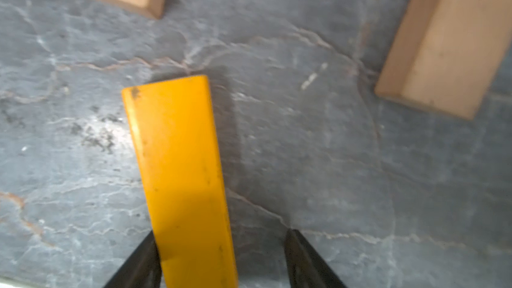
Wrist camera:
Operator: From fingertips to the yellow block at pixel (x=198, y=248), what's the distance?
[A] 40 mm [B] 21 mm
Robot: B
